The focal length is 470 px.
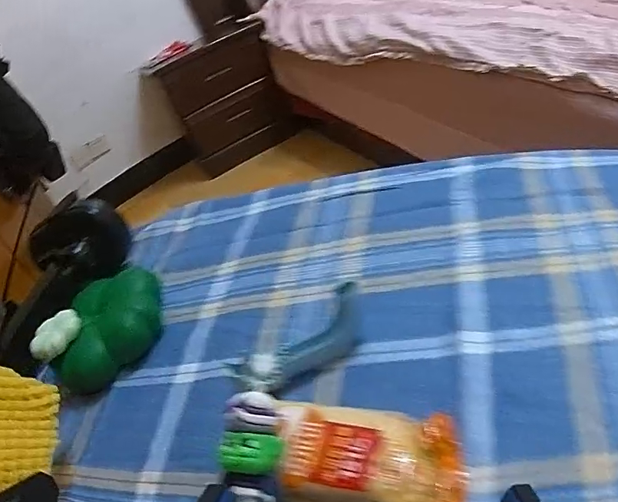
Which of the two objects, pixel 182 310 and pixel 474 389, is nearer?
pixel 474 389

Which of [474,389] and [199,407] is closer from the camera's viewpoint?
[474,389]

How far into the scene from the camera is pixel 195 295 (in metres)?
0.301

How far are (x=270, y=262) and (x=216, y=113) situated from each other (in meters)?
1.576

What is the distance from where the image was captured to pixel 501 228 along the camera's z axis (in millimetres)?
253

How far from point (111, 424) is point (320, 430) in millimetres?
142

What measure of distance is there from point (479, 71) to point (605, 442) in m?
0.812

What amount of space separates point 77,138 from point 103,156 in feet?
0.490

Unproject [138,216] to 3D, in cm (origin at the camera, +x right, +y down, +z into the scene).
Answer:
(-70.4, -17.2, 188.0)

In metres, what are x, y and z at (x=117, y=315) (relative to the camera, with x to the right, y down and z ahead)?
(-0.118, 0.034, 0.273)

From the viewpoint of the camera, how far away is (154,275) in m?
0.309

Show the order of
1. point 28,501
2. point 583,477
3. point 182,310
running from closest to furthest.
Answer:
1. point 583,477
2. point 28,501
3. point 182,310

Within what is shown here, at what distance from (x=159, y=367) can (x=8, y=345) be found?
0.438 feet

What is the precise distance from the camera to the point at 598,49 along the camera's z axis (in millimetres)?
624

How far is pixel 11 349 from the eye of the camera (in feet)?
0.950

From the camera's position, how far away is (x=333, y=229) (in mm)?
303

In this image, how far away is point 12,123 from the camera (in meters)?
1.280

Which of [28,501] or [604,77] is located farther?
[604,77]

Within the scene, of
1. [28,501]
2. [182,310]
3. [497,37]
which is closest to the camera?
[28,501]

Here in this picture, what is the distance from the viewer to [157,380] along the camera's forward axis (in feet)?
0.830

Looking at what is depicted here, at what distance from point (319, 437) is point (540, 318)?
11.5cm

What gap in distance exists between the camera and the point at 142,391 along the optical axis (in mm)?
251

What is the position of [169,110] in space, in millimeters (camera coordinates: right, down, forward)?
(-623, -649, 1994)
